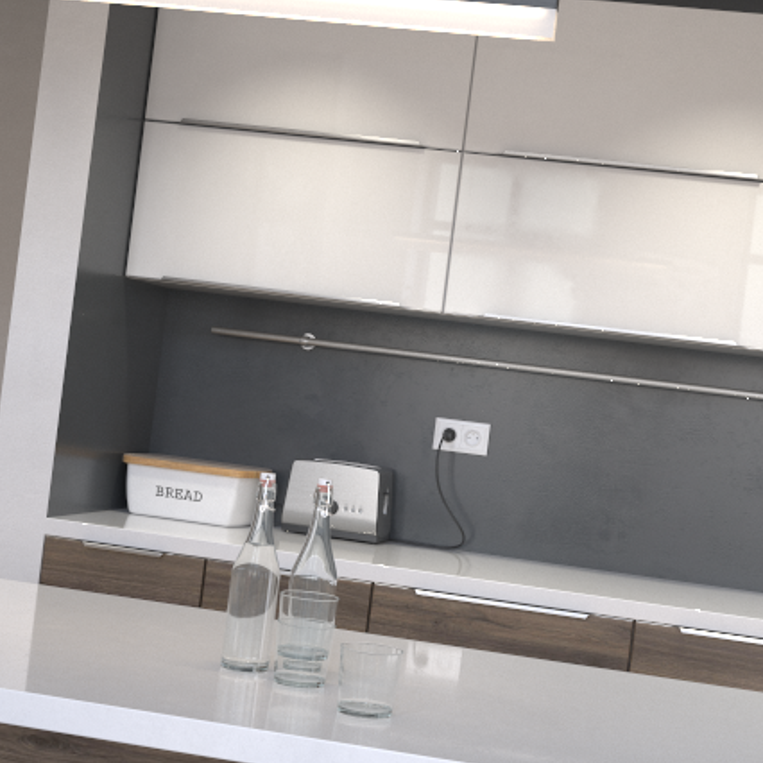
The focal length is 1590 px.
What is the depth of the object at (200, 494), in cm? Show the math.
Opposite edges: (126, 482), (257, 499)
True span ≈ 34.6 cm
Apparent span = sqrt((257 - 126)^2 + (499 - 482)^2) = 132 px
Depth = focal length * true span / apparent span = 1590 * 34.6 / 132 = 416.8 cm
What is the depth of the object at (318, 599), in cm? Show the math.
Opposite edges: (322, 479), (386, 718)
True span ≈ 32.0 cm
Apparent span = sqrt((386 - 322)^2 + (718 - 479)^2) = 247 px
Depth = focal length * true span / apparent span = 1590 * 32.0 / 247 = 206.0 cm
